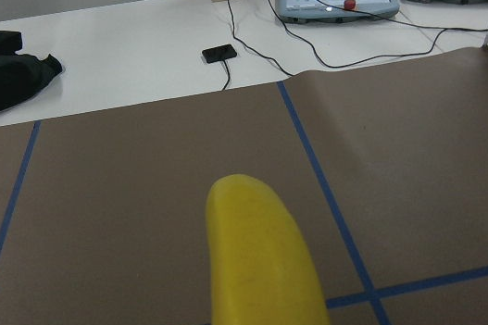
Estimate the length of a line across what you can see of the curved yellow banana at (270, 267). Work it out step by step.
Physical size ≈ 3.7 cm
Endpoints: (211, 270), (313, 266)
Size in pixels = √((313 − 211)² + (270 − 266)²) = 102 px
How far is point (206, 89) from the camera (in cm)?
91.9
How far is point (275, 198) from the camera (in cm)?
19.1
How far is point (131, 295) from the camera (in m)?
0.455
